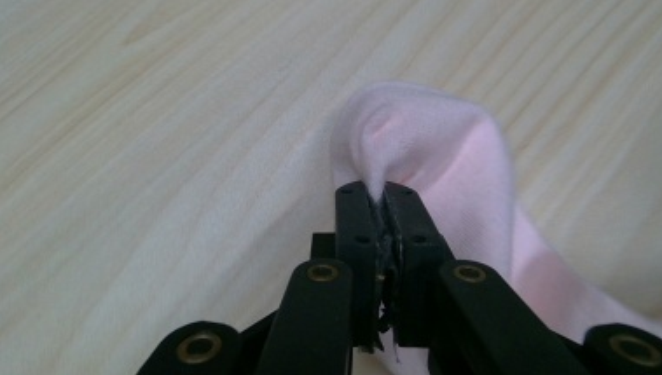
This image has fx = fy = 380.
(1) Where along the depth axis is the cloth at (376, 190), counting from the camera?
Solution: 9.9 cm.
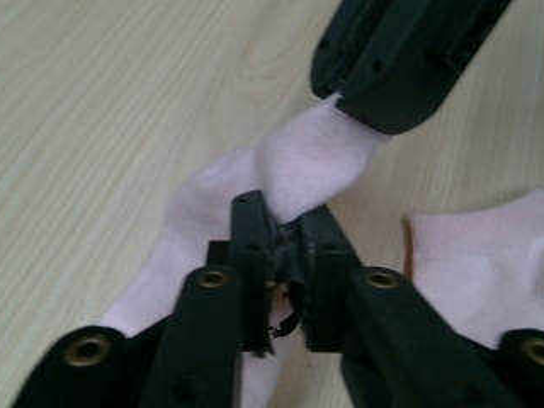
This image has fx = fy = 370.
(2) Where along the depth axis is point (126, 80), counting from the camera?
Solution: 23.5 cm.
